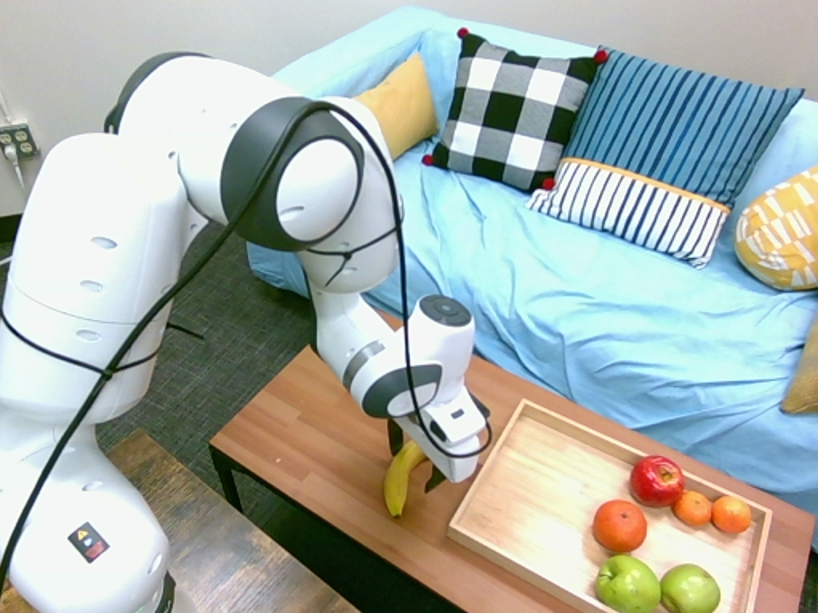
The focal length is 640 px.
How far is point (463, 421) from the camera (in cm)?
87.5
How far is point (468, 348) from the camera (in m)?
0.822
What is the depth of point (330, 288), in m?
0.645
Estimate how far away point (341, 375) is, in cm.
82.7
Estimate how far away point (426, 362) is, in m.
0.793
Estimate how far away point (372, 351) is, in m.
0.797
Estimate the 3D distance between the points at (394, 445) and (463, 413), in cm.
20.8
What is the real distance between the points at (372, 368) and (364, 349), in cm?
3.0
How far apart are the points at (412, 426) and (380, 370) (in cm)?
21.7
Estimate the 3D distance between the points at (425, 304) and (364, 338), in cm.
8.8
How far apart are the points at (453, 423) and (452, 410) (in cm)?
1.9
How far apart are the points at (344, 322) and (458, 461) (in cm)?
25.2
